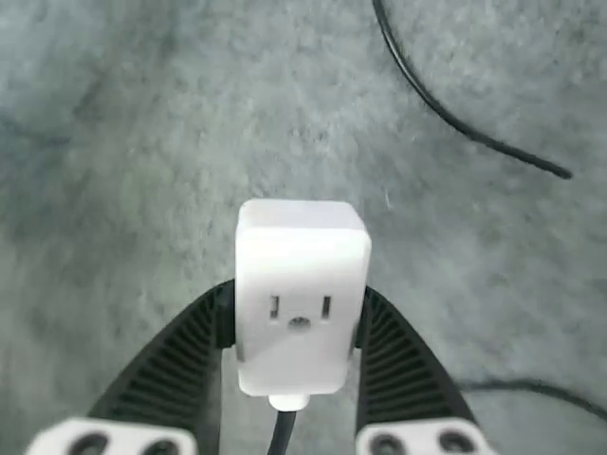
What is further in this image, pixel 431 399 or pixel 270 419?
pixel 270 419

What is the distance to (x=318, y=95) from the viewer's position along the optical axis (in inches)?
7.07

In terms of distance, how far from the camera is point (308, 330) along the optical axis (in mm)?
113

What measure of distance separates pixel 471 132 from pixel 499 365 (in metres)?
0.103

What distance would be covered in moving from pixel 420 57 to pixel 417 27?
0.012 meters

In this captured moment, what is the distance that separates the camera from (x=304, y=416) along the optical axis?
0.198 metres

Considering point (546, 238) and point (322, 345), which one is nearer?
point (322, 345)

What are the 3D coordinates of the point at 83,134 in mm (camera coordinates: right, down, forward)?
(-99, -40, 185)

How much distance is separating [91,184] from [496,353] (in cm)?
19.3

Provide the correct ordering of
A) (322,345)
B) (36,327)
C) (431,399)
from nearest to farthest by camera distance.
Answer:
1. (431,399)
2. (322,345)
3. (36,327)

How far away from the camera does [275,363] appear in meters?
0.117

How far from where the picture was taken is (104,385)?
0.200m

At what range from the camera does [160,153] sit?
0.606 ft

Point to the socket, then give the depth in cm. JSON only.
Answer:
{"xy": [301, 242], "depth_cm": 10.3}

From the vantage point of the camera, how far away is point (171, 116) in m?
0.182

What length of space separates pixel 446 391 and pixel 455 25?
14.7 centimetres

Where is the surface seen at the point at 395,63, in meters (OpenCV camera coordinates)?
(0.034, -0.068, 0.177)

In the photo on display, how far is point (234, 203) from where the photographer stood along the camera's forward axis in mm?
186
